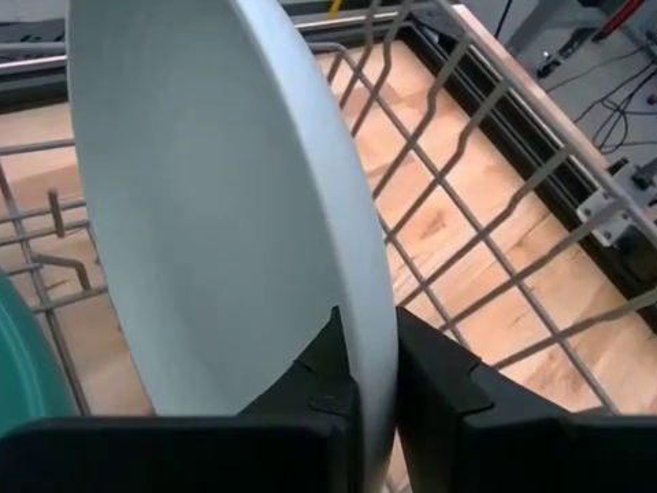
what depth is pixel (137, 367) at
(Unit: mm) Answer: Somewhere near 197 millimetres.
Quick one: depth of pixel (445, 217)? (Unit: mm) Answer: Depth: 416 millimetres.
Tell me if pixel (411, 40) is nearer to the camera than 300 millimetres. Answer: no
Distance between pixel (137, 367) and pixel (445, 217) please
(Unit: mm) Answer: 304 millimetres or so.
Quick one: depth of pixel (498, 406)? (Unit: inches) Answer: The camera is 2.3 inches from pixel (498, 406).
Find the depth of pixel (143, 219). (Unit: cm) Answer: Estimated at 18.6 centimetres.
